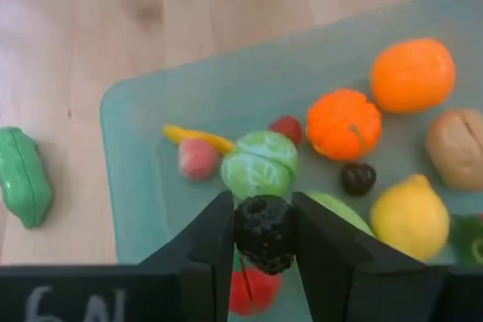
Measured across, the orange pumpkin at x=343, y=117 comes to 50 mm.
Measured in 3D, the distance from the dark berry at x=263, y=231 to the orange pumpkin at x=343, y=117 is 135 mm.
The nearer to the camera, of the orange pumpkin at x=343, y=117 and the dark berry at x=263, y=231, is the dark berry.
